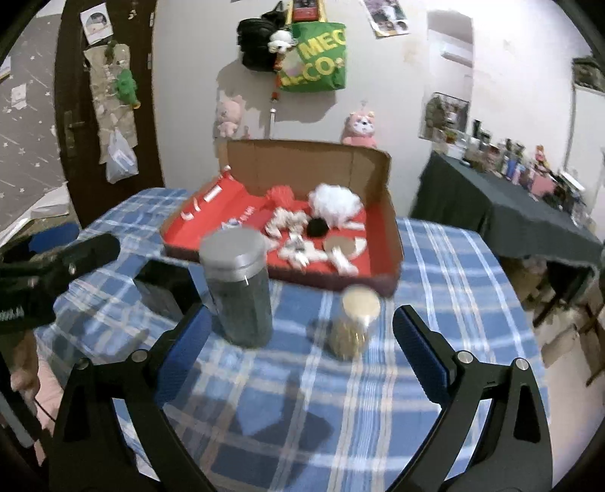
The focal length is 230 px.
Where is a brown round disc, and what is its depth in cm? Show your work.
Position in the image: (328, 241)
Endpoints: (324, 241), (355, 248)
Apparent size = sqrt((355 - 324)^2 + (248 - 241)^2) = 32 px
True size ≈ 5.4 cm
Distance from the camera = focal length * true size / apparent size = 230 * 5.4 / 32 = 38.8 cm
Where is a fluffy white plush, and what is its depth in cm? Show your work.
Position in the image: (335, 204)
Endpoints: (313, 191), (352, 217)
Apparent size = sqrt((352 - 313)^2 + (217 - 191)^2) = 47 px
True size ≈ 8.8 cm
Distance from the camera = focal length * true size / apparent size = 230 * 8.8 / 47 = 43.1 cm
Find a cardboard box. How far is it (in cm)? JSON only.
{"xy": [261, 164], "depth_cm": 50.2}
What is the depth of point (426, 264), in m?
0.363
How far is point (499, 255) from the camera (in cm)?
64.0
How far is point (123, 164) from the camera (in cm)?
100.5
